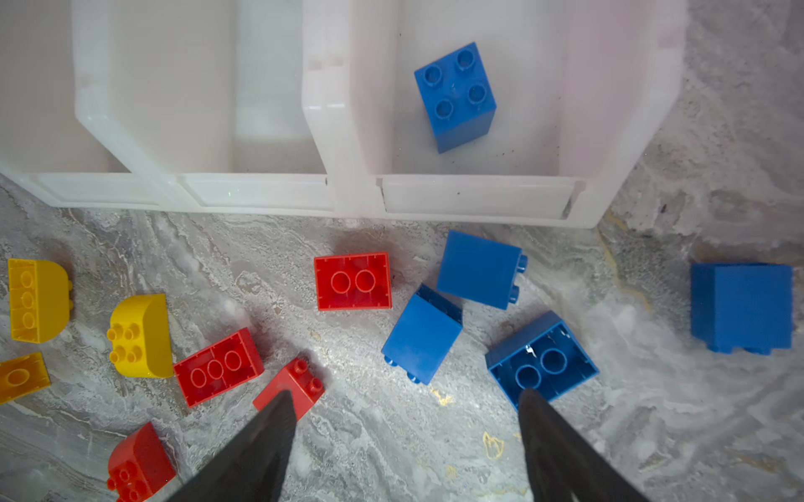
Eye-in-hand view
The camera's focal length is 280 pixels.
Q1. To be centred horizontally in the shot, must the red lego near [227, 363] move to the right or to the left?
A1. right

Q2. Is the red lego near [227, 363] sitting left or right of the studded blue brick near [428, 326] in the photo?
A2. left

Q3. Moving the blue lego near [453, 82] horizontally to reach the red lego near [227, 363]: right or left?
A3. left

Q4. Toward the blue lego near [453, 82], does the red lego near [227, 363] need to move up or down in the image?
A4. up

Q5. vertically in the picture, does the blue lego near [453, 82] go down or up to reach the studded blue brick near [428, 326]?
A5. down

